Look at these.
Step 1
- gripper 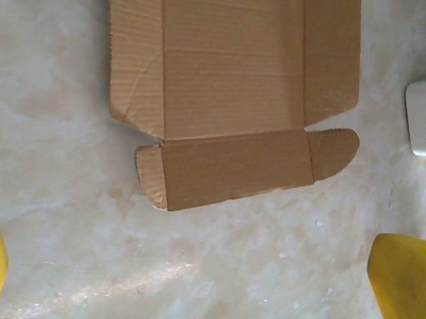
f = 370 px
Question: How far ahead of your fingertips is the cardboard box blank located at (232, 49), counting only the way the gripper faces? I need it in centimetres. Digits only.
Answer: 21.3

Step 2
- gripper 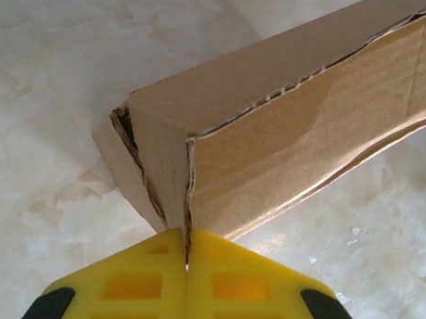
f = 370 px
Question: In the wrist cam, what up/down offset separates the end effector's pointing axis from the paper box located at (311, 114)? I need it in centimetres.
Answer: 2.4 up

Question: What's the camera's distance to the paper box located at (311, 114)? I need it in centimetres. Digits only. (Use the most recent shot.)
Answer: 11.1

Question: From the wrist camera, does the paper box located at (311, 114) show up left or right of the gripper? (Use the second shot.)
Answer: right

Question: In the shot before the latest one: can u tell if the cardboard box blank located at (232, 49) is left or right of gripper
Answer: right

